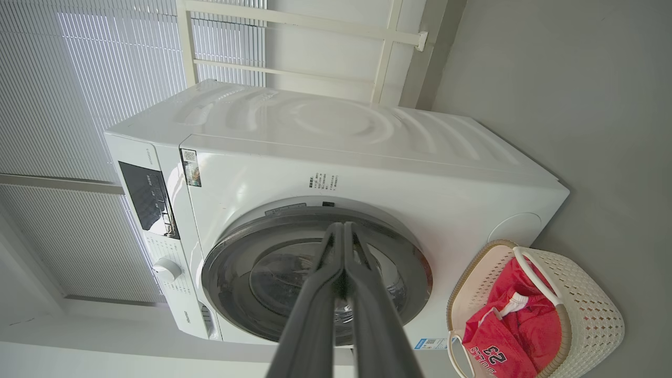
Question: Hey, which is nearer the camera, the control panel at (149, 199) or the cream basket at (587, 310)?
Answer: the cream basket

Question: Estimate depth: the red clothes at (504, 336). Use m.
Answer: About 0.481 m from the camera.

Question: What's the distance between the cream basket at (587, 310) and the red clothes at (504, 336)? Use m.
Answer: My estimate is 0.157 m.

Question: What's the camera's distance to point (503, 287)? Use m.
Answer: It's 0.505 m away.

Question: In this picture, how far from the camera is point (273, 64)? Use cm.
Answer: Approximately 108.9 cm.

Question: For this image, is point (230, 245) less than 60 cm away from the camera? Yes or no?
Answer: Yes.

